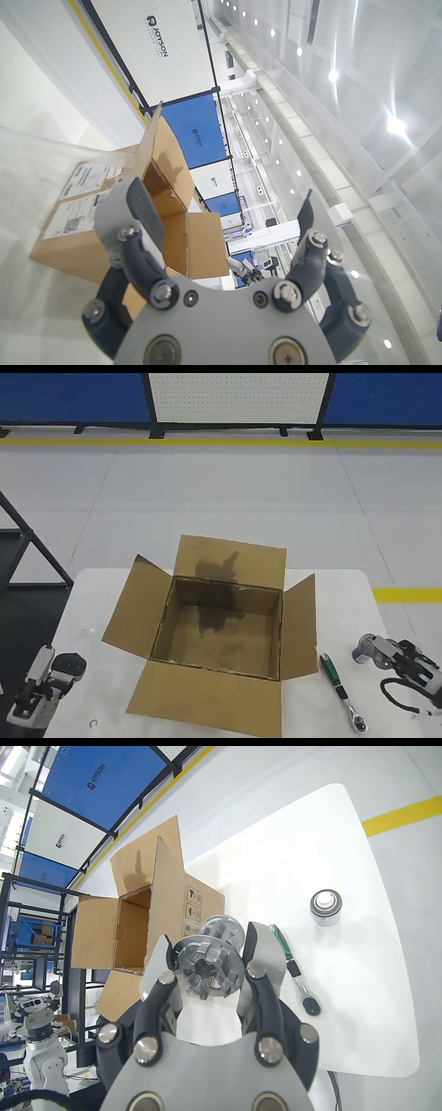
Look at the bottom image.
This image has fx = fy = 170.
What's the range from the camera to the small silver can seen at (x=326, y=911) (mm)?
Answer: About 255 millimetres.
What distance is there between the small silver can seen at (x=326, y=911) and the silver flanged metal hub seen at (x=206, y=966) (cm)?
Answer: About 23.7 centimetres.
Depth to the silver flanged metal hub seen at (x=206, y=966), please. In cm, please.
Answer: About 11.1 centimetres.
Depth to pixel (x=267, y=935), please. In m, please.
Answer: About 0.107 metres.
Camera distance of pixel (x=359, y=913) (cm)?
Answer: About 29.6 centimetres.
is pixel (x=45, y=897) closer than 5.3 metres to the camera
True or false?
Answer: True.
